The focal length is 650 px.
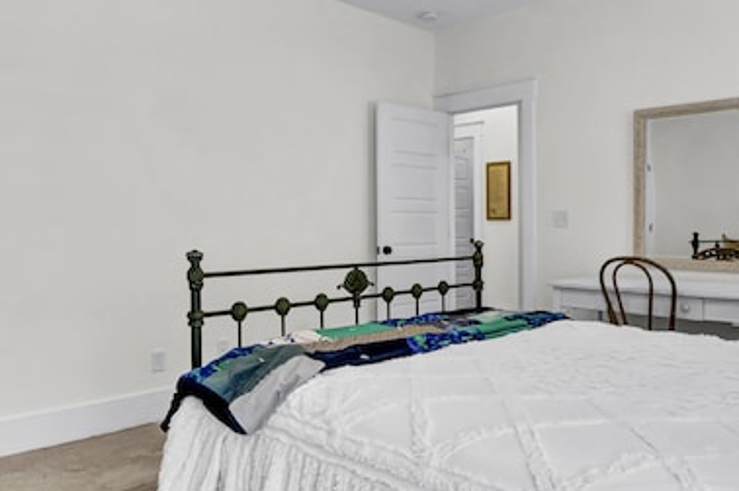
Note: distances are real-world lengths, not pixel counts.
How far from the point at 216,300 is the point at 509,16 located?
2.77 metres

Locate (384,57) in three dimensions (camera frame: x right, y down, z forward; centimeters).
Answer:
(11, -138, 478)

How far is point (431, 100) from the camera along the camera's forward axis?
201 inches

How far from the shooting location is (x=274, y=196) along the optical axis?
416cm

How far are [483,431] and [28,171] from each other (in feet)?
9.11

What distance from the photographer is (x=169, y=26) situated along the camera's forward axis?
12.0 ft

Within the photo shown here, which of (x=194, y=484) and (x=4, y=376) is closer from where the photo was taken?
(x=194, y=484)

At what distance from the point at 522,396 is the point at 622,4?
3326 mm

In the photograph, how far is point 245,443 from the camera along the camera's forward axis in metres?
1.63

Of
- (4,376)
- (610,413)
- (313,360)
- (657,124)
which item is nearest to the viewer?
(610,413)

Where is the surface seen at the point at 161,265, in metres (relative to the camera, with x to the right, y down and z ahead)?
(-1.13, 0.10, 3.65)

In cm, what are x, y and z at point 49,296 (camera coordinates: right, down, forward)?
(-154, 24, 328)

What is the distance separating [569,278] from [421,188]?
1.33m

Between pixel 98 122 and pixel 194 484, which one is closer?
pixel 194 484

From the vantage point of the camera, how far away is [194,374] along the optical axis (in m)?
1.80

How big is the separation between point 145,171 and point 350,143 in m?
1.51

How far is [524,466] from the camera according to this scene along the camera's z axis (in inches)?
43.7

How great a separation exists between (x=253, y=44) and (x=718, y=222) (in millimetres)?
2943

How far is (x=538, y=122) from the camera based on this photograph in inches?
173

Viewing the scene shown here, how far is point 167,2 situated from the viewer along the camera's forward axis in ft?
12.0

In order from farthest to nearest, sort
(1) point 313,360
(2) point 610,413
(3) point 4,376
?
(3) point 4,376 > (1) point 313,360 > (2) point 610,413

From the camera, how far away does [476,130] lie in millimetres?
6563

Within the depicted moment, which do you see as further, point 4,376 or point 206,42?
point 206,42
